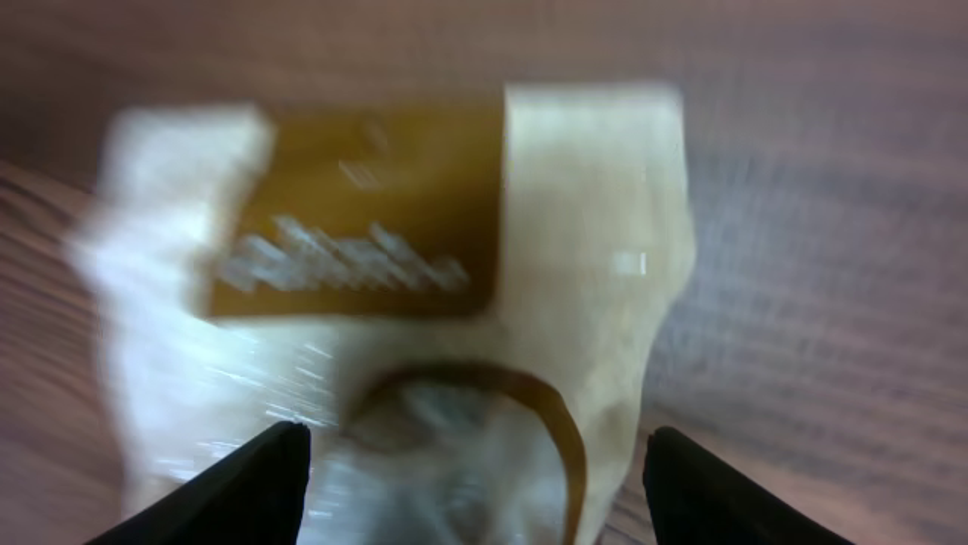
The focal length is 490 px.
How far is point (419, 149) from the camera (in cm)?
13.6
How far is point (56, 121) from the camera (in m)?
0.153
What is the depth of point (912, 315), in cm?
11.7
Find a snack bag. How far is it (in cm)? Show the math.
Location: (387, 273)
Edges: (103, 323), (664, 312)
Span in pixels = sqrt((664 - 103)^2 + (323 - 312)^2) = 561 px
True span ≈ 16.3 cm
Distance = focal length * true span / span in pixels = 490 * 16.3 / 561 = 14.2 cm
